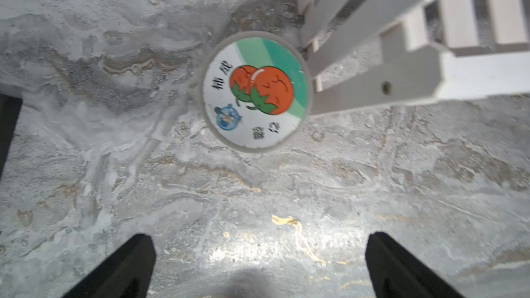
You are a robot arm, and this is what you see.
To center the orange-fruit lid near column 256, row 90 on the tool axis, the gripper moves 0.003m to the left and 0.028m up.
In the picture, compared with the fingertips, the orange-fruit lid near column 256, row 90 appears higher.
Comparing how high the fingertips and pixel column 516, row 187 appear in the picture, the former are lower.
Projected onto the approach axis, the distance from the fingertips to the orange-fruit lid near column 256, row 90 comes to 0.093m.
